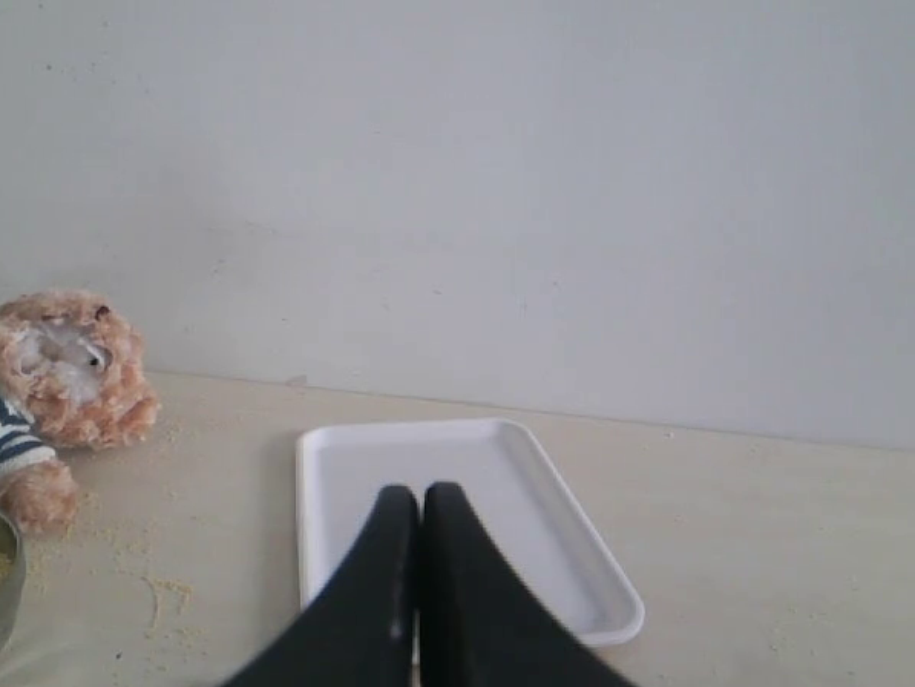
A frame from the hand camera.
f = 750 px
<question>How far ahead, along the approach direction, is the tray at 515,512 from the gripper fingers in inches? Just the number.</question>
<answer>14.4</answer>
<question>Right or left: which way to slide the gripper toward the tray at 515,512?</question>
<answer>right</answer>
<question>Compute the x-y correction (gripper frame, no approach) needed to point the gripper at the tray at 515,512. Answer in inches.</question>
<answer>2.7 right, then 9.4 down</answer>
